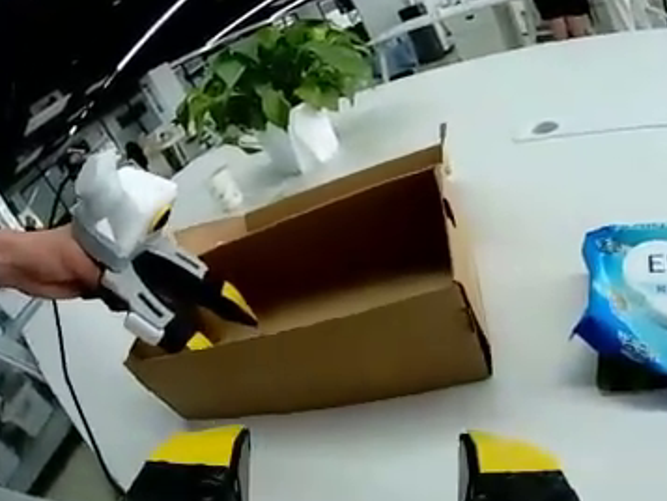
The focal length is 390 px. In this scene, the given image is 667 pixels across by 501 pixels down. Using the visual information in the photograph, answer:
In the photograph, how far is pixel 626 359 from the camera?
167 millimetres

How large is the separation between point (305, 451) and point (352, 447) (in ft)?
0.123

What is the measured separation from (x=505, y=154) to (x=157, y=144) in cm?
554.0

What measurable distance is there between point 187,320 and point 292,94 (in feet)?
1.582

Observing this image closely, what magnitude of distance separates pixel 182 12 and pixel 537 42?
4.774 m

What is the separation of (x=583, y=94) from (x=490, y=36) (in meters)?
2.690

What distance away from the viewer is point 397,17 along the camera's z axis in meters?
4.825

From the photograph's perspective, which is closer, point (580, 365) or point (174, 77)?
point (580, 365)

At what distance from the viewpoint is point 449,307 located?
0.679 ft

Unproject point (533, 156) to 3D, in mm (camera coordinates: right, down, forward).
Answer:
(246, -117, 434)

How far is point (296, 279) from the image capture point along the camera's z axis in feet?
1.370

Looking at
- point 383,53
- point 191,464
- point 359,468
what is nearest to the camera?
point 191,464

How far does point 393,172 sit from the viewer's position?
19.14 inches

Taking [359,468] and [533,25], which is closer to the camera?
[359,468]

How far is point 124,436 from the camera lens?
36.5cm

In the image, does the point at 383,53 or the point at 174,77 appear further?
the point at 174,77

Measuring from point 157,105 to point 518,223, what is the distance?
5.984m

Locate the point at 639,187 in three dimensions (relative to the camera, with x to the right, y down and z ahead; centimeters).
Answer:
(29.5, -6.1, 29.5)

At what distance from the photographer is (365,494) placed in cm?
21.2

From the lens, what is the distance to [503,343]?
0.257 m

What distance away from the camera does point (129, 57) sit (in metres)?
4.753

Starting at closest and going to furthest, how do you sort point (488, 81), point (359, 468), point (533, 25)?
point (359, 468)
point (488, 81)
point (533, 25)

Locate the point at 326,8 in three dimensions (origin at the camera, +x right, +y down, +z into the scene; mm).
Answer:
(-153, -3703, 5242)
